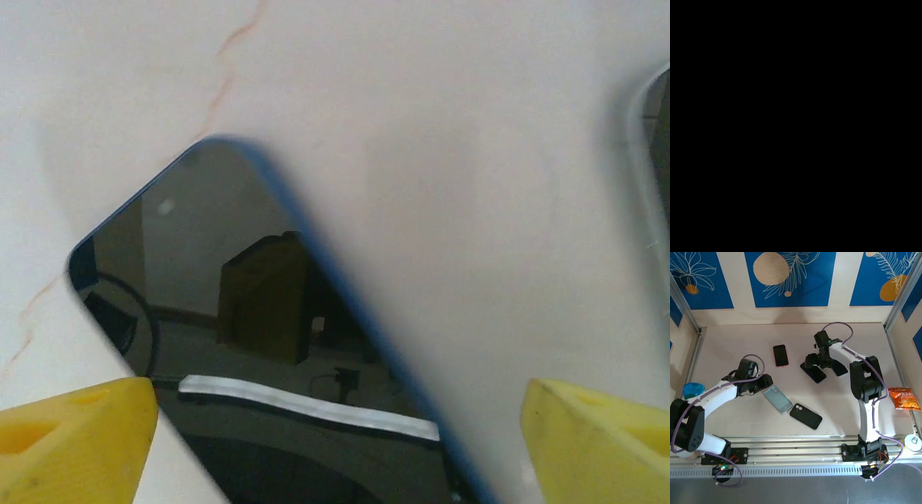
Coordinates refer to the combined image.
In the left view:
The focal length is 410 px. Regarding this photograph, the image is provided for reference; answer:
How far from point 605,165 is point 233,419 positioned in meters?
0.12

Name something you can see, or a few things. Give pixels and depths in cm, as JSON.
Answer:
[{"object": "screen-up blue phone", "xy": [210, 264], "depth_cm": 11.2}]

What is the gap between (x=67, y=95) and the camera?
0.394ft

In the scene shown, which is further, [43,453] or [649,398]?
[649,398]

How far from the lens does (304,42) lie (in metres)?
0.10

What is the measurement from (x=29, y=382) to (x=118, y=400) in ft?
0.30

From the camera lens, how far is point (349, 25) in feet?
0.34

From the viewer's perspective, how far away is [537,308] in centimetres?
10.6

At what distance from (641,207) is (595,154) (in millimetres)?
17

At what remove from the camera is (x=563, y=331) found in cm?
10.6

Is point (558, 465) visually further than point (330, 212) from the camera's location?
No

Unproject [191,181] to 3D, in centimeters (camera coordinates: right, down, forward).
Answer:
(-3.7, -1.8, 10.8)

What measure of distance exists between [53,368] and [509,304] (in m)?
0.15

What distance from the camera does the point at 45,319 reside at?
0.451 ft

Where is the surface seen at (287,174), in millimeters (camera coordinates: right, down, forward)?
(-12, -21, 112)

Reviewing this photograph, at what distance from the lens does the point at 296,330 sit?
0.11 metres

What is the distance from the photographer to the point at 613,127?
0.10 m

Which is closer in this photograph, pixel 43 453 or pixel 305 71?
pixel 43 453
